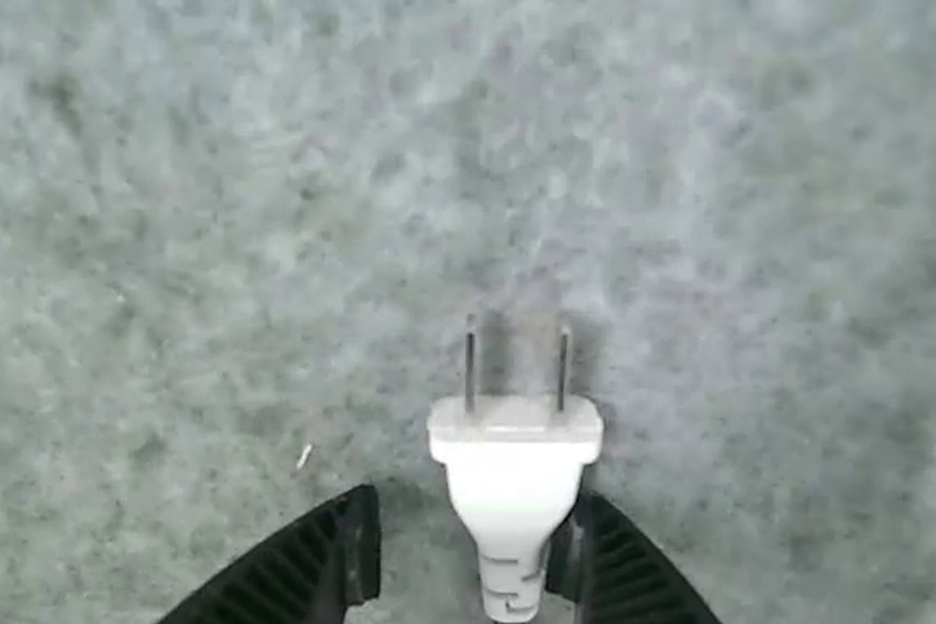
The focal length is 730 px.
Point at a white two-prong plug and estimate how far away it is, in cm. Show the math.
Location: (513, 453)
Edge pixels: (449, 491), (602, 438)
Span in pixels = √((602 − 449)² + (491 − 438)²) = 162 px
Actual span ≈ 2.3 cm
Depth = focal length × actual span ÷ span in pixels = 730 × 2.3 ÷ 162 = 10.4 cm
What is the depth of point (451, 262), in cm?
10.3
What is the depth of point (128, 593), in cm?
13.4
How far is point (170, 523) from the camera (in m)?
0.127
